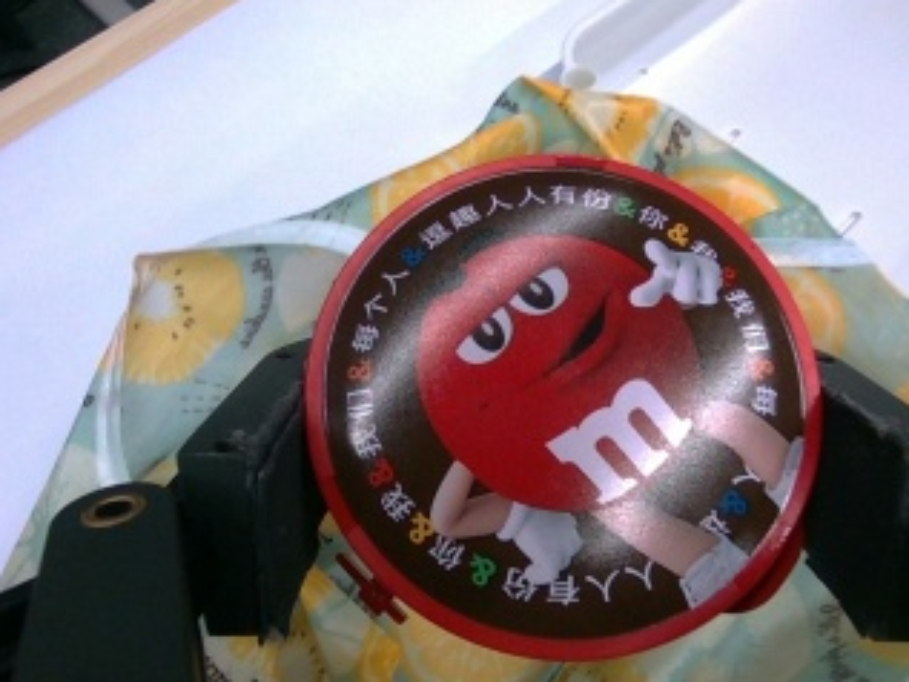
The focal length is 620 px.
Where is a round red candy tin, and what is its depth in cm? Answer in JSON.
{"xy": [563, 388], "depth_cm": 7.7}
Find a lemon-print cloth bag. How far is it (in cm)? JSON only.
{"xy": [225, 296], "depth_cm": 17.6}
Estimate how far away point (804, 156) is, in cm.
28.3
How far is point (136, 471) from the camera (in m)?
0.160
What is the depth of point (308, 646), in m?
0.179
